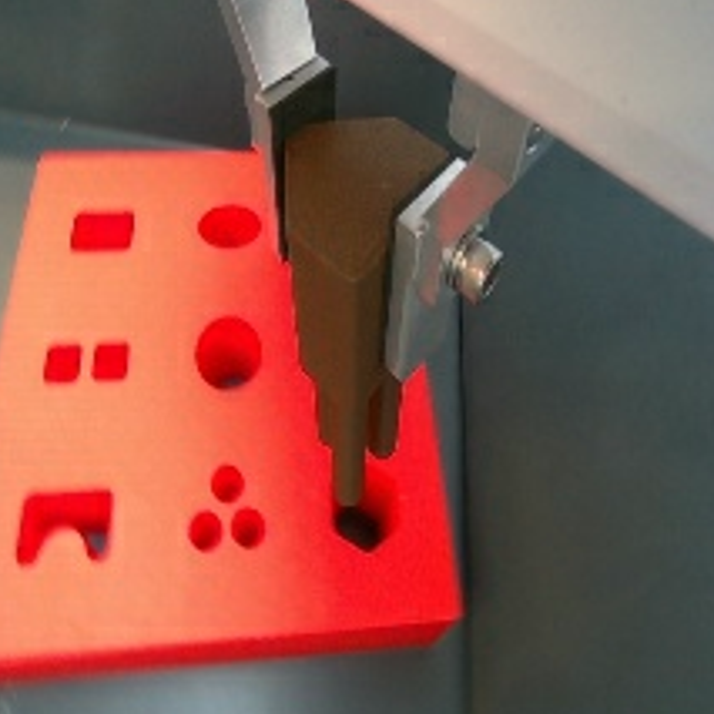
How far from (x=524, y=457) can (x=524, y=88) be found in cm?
24.4

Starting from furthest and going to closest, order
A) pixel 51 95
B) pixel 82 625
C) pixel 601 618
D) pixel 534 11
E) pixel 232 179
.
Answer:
pixel 51 95 → pixel 232 179 → pixel 601 618 → pixel 82 625 → pixel 534 11

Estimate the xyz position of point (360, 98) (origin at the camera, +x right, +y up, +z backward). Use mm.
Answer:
(2, 139, -382)

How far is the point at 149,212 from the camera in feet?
1.03

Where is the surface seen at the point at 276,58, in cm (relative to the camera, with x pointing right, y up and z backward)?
(-2.0, 5.6, -13.1)

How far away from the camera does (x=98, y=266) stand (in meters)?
0.29

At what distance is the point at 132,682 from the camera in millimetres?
256

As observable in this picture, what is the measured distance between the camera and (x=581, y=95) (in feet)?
0.23

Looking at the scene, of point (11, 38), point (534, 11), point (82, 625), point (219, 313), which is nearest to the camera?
point (534, 11)

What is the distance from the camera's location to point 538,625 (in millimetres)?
258

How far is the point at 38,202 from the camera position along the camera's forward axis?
0.31 metres

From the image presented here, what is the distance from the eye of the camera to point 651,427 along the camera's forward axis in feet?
0.84

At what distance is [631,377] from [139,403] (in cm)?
25.2

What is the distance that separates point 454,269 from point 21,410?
238 millimetres

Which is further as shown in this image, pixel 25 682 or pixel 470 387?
pixel 470 387

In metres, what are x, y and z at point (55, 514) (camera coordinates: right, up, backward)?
(-0.152, -0.060, -0.253)

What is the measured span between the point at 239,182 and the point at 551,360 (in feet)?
0.68

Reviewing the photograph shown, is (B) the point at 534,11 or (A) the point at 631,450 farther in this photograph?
(A) the point at 631,450

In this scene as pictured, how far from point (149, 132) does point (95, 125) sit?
4.3 cm

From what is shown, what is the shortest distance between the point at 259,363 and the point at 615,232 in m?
0.21

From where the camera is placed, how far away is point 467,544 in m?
0.30

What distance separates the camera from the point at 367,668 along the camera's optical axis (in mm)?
274

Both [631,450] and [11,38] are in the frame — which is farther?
[11,38]
